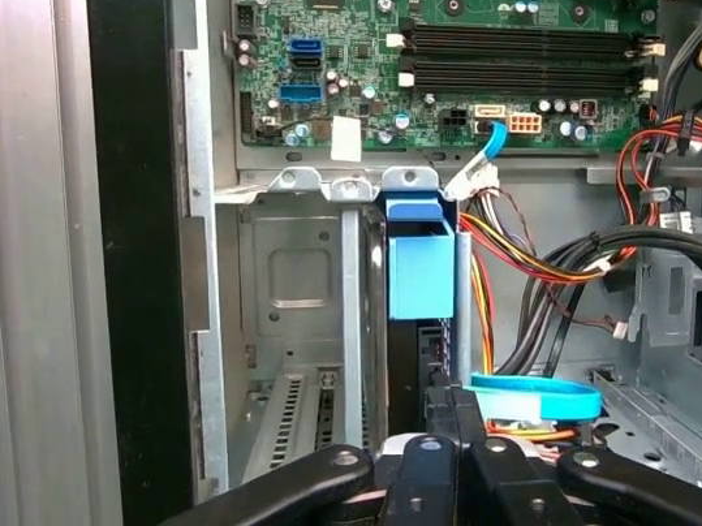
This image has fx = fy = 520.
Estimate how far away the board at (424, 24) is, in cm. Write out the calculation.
Physical size: about 24.3 cm
Edge pixels: (235, 22), (654, 28)
Apparent size = sqrt((654 - 235)^2 + (28 - 22)^2) = 419 px
Distance = focal length * physical size / apparent size = 520 * 24.3 / 419 = 30.2 cm
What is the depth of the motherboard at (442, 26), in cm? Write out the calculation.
Physical size: about 24.4 cm
Edge pixels: (235, 26), (654, 26)
Apparent size = 654 - 235 = 419 px
Distance = focal length * physical size / apparent size = 520 * 24.4 / 419 = 30.3 cm
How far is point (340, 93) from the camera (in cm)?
28.9
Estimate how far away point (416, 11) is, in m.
0.291
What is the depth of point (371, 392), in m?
0.171
